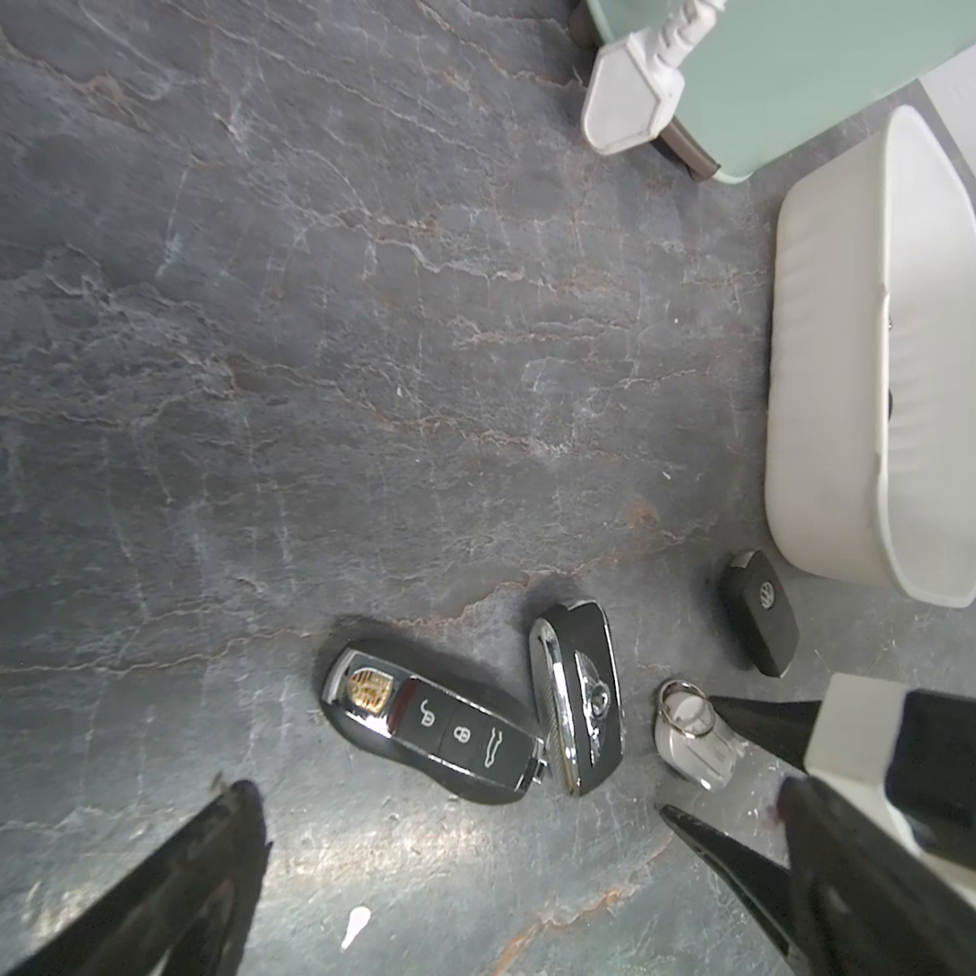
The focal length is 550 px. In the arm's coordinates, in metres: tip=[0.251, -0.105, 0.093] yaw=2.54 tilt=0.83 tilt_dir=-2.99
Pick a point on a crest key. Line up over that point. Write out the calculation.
Crest key: at (431, 731)
Going straight down, the gripper lands at: (360, 699)
Error right in the image ~ 0.020 m
Error up in the image ~ -0.011 m
Image right, in the arm's axes = (cos(yaw), sin(yaw)) = (cos(2.54), sin(2.54)) = (-0.824, 0.566)
Image up, in the arm's axes = (-sin(yaw), cos(yaw)) = (-0.566, -0.824)
Move = error right * image right + error up * image up = 0.020 * (-0.824, 0.566) + (-0.011) * (-0.566, -0.824) = (-0.010, 0.020) m
New position = tip + move = (0.251, -0.105) + (-0.010, 0.020) = (0.241, -0.085) m
Length of the move = sqrt((-0.010)**2 + 0.020**2) = 0.022 m
Lined up to begin with (within 0.02 m)? 0.022 >= 0.02, so no
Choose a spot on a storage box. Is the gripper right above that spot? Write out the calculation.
Storage box: at (820, 381)
Going straight down, the gripper lands at: (360, 699)
Error right in the image ~ 0.230 m
Error up in the image ~ 0.114 m
Image right, in the arm's axes = (cos(yaw), sin(yaw)) = (cos(2.54), sin(2.54)) = (-0.824, 0.566)
Image up, in the arm's axes = (-sin(yaw), cos(yaw)) = (-0.566, -0.824)
Move = error right * image right + error up * image up = 0.230 * (-0.824, 0.566) + 0.114 * (-0.566, -0.824) = (-0.254, 0.036) m
New position = tip + move = (0.251, -0.105) + (-0.254, 0.036) = (-0.003, -0.069) m
Length of the move = sqrt((-0.254)**2 + 0.036**2) = 0.257 m
Lined up (within 0.02 m)? 0.257 >= 0.02, so no
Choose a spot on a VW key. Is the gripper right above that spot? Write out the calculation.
VW key: at (760, 612)
Going straight down, the gripper lands at: (360, 699)
Error right in the image ~ 0.202 m
Error up in the image ~ 0.004 m
Image right, in the arm's axes = (cos(yaw), sin(yaw)) = (cos(2.54), sin(2.54)) = (-0.824, 0.566)
Image up, in the arm's axes = (-sin(yaw), cos(yaw)) = (-0.566, -0.824)
Move = error right * image right + error up * image up = 0.202 * (-0.824, 0.566) + 0.004 * (-0.566, -0.824) = (-0.169, 0.111) m
New position = tip + move = (0.251, -0.105) + (-0.169, 0.111) = (0.082, 0.006) m
Length of the move = sqrt((-0.169)**2 + 0.111**2) = 0.202 m
Lined up (within 0.02 m)? 0.202 >= 0.02, so no
